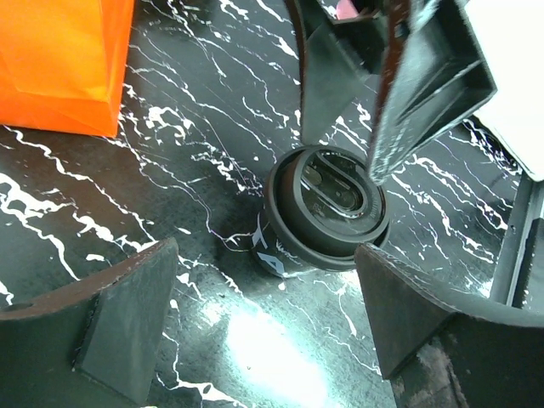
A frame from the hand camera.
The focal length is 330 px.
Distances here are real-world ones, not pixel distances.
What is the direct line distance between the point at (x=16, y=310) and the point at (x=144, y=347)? 1.9 inches
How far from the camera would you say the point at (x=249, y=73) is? 14.5 inches
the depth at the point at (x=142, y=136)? 11.7 inches
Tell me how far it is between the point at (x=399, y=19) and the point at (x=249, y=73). 9.5 inches
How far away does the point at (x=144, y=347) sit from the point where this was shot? 4.3 inches
